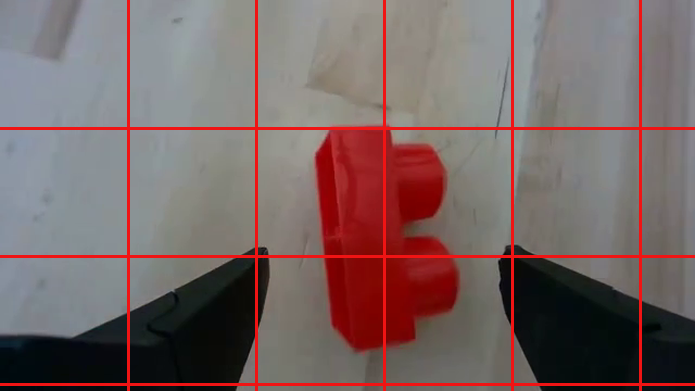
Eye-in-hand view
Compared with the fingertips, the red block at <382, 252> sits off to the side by 0.1 cm left.
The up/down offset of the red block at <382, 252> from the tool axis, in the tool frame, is 0.8 cm up.
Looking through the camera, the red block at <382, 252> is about 9.8 cm away.
